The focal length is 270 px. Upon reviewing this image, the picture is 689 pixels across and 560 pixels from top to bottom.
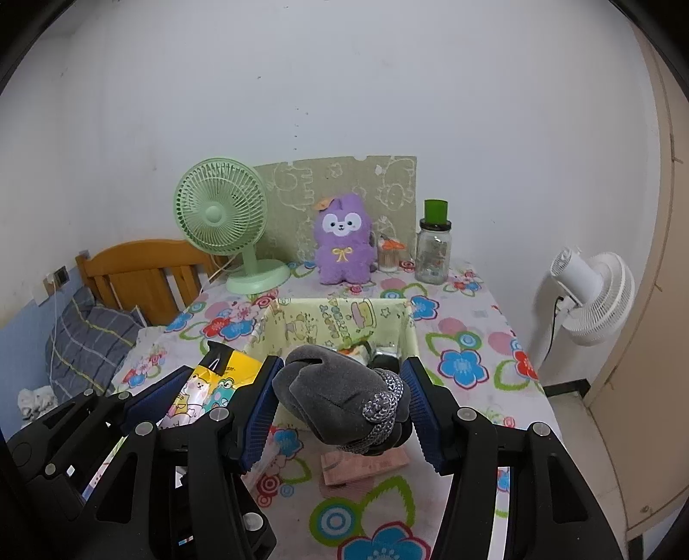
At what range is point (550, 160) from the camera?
19.74 inches

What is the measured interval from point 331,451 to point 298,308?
7.78 inches

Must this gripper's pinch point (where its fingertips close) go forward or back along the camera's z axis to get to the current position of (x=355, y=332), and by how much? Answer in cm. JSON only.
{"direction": "forward", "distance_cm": 25.0}

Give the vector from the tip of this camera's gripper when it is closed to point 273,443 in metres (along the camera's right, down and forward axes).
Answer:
(-0.084, 0.141, 0.147)

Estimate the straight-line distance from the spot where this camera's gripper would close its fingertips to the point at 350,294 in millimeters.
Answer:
443

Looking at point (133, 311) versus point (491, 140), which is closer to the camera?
point (491, 140)

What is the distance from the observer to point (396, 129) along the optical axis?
0.547m

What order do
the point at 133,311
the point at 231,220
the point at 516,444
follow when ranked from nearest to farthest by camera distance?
the point at 516,444 → the point at 231,220 → the point at 133,311

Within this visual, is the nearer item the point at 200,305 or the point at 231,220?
the point at 231,220

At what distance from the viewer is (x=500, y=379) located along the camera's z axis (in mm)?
326

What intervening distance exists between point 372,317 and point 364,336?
0.104ft

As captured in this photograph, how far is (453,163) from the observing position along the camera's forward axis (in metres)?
0.570

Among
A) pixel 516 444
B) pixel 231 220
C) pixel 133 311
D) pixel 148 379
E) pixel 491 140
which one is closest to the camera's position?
pixel 516 444

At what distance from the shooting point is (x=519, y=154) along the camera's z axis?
0.519 metres

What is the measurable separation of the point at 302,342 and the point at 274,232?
1.397 feet

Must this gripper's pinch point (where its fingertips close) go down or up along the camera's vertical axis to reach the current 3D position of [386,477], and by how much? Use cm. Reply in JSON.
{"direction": "down", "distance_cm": 15.8}

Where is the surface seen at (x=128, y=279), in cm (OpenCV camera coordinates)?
(-88.1, -6.4, 82.8)

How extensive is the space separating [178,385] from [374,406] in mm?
106

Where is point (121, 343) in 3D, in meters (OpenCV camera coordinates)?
(-0.814, 0.179, 0.712)

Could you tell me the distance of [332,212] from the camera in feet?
2.016

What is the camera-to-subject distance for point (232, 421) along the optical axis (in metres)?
0.073

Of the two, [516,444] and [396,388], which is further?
[396,388]

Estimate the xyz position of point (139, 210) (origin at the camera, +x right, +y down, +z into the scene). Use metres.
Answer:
(-0.721, -0.303, 0.701)

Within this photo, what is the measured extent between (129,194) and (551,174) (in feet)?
4.493

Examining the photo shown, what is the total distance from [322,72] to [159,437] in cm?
73.0

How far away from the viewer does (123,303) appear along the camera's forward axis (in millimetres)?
900

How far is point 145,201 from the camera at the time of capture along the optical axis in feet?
2.250
